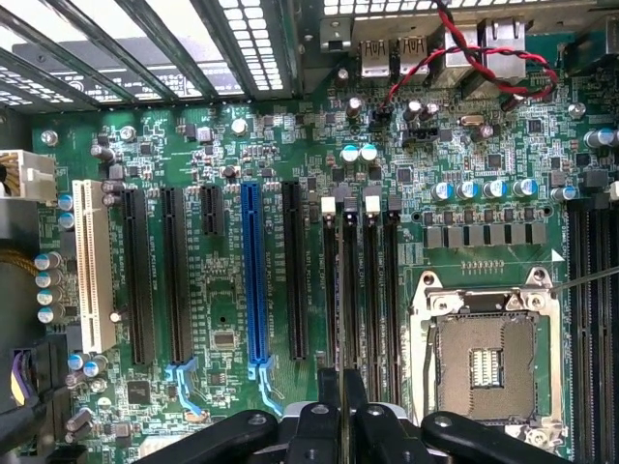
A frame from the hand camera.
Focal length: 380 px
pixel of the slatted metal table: can't see any slatted metal table
pixel of the motherboard: <223, 174>
the point at <491, 241> camera depth: 18.9 cm
